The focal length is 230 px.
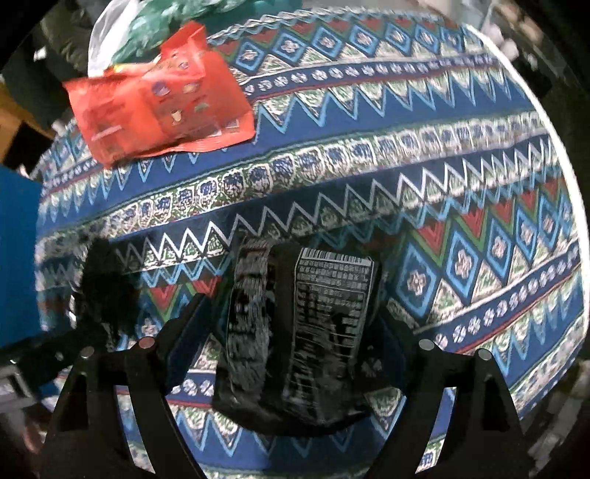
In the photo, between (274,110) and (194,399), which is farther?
(274,110)

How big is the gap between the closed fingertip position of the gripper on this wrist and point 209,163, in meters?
0.096

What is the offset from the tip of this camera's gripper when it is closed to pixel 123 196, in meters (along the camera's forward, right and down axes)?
(0.005, -0.119, -0.067)

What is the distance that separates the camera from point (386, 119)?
12.0cm

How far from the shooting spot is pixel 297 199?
119mm

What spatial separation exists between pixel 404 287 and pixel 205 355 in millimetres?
111

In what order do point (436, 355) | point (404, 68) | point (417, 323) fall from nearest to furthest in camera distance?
point (436, 355) → point (417, 323) → point (404, 68)

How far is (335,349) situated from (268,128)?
0.125 m

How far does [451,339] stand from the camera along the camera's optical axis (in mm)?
90

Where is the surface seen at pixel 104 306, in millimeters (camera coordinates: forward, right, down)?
(118, -129, 48)

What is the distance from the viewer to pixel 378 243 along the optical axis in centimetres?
10.8

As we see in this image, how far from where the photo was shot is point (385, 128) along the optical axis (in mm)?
120

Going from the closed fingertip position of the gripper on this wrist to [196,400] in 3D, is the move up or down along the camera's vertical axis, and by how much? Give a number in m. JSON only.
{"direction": "down", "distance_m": 0.057}

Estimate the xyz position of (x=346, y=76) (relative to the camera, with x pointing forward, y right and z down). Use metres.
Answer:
(0.127, 0.043, -0.115)

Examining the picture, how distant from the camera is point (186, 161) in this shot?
133 mm

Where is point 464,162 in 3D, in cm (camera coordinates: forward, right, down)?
(10.6, 11.4, -4.9)

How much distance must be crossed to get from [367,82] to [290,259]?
13.6 centimetres

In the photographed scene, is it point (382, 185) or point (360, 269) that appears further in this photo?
point (382, 185)

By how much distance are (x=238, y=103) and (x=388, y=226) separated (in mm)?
109

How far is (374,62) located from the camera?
126mm

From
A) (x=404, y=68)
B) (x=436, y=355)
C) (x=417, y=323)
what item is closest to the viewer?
(x=436, y=355)

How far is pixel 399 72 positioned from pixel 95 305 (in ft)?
0.941

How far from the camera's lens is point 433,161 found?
0.111 metres

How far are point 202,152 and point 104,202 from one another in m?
0.093

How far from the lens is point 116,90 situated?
80 millimetres

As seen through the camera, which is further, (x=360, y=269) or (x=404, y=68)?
(x=404, y=68)

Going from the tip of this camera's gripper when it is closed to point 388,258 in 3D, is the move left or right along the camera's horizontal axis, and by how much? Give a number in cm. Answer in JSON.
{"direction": "right", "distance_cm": 5.0}
